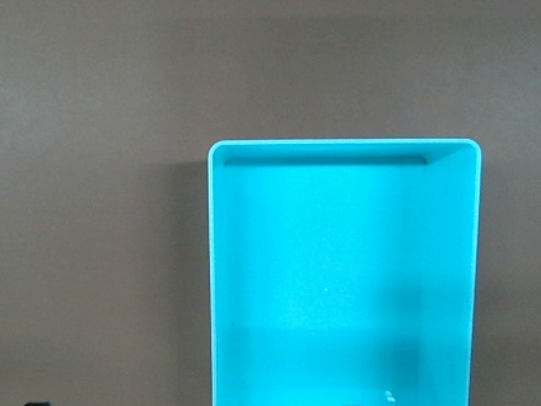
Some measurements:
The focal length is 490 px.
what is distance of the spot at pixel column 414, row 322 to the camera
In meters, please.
~0.557 m.

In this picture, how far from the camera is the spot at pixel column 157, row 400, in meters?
~0.543 m.

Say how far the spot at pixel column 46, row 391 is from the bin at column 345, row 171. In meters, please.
~0.421 m.

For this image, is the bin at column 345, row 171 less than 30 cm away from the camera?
No.

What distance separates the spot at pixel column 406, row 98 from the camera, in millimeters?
~544 mm.

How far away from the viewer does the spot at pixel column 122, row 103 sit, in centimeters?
~52.4 cm.

